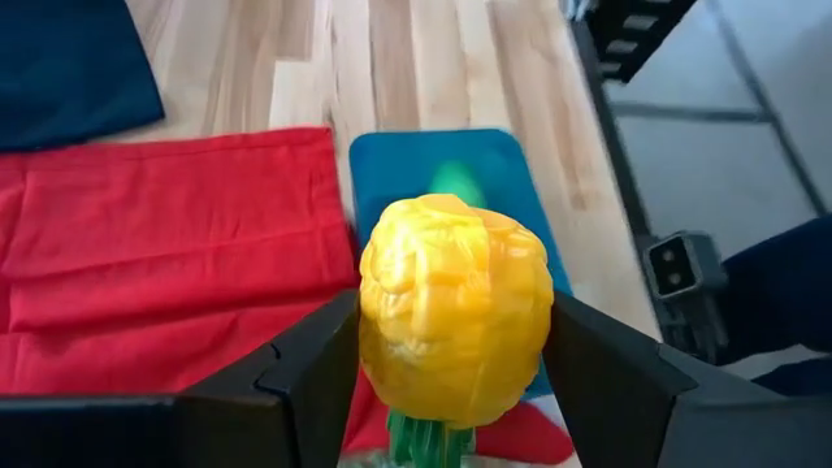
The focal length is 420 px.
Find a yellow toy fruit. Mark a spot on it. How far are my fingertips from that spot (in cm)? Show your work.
Where the fingertips would meet: at (457, 311), depth ≈ 11.0 cm
Yellow toy fruit: at (458, 297), depth ≈ 8.4 cm
Ahead = object depth - fingertip depth = 8.4 - 11.0 = -2.6 cm
Right of the fingertips ≈ -0.2 cm
Down from the fingertips ≈ -0.7 cm
Total distance = sqrt(ahead^2 + right^2 + down^2) = sqrt((-2.6)^2 + (-0.2)^2 + (-0.7)^2) = 2.7 cm
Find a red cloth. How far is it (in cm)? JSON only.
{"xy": [174, 239], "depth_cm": 30.2}
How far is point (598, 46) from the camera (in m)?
0.646
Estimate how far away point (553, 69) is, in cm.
44.6
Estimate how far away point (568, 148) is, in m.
0.403
